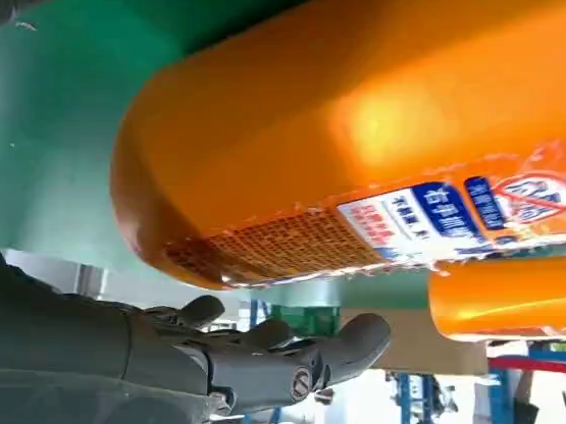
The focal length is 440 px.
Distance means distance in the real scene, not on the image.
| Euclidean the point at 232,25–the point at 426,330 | 0.72m. |
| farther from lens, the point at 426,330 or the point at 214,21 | The point at 426,330. |
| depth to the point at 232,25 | 0.13m. |
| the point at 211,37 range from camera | 0.14m. |
